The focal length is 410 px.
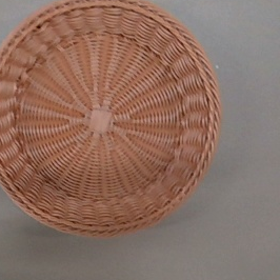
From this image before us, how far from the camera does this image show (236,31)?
55.5 cm

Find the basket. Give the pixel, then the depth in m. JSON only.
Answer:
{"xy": [100, 115], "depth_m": 0.538}

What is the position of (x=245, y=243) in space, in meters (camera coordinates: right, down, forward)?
(0.150, 0.149, 0.596)

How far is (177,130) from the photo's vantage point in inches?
21.57

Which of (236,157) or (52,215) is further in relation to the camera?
(236,157)

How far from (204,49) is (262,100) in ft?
0.34

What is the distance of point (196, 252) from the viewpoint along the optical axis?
1.934 feet

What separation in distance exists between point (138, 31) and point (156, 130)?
12.7cm

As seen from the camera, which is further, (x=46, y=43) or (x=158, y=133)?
(x=158, y=133)

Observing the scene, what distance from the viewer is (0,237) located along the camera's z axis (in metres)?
0.56

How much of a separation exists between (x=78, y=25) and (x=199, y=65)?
15.4cm

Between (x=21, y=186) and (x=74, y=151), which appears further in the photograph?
(x=74, y=151)

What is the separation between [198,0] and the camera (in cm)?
54.4

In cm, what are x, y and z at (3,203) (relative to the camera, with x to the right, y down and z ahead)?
(-19.1, 8.9, 54.9)

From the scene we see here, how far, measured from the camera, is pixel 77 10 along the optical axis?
485mm

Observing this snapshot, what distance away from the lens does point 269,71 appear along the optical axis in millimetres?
566

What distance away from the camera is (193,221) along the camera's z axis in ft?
1.91

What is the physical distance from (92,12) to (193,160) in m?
0.22
